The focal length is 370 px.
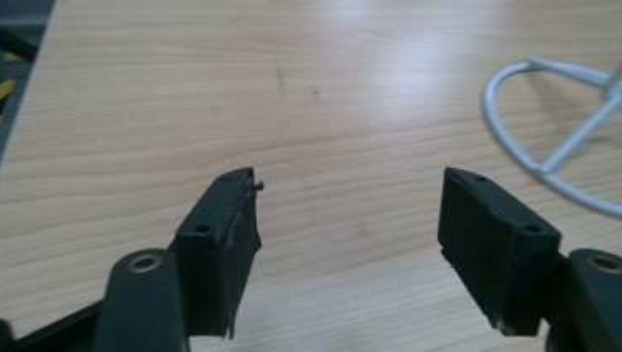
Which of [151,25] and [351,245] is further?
[151,25]

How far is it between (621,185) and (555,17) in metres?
0.199

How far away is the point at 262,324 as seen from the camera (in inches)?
5.64

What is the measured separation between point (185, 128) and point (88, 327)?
0.153 m

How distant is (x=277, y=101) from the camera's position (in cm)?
22.4

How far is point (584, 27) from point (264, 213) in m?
0.341

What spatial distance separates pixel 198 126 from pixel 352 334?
135 millimetres

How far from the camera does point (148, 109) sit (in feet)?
0.689

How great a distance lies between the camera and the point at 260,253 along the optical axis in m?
0.161

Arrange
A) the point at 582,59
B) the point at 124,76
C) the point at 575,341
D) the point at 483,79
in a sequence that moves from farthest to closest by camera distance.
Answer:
the point at 582,59, the point at 483,79, the point at 124,76, the point at 575,341

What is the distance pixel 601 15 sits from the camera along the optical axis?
1.117 feet

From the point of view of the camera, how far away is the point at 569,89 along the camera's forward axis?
26.1cm

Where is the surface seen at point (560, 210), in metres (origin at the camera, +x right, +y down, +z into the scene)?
(0.133, 0.018, 0.192)

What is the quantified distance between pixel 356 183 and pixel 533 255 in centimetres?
12.2

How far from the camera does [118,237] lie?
0.525ft

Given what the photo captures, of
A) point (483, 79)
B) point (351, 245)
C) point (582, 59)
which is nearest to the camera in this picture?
point (351, 245)

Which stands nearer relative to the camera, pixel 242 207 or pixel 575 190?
pixel 242 207

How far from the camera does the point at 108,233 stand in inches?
6.32

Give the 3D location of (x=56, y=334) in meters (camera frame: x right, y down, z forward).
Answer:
(-0.043, 0.027, 0.061)

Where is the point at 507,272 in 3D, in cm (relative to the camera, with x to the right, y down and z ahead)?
(3.9, 1.9, 7.3)

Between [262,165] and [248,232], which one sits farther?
[262,165]

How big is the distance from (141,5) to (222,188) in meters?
0.256

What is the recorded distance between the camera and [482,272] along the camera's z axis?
3.24 inches
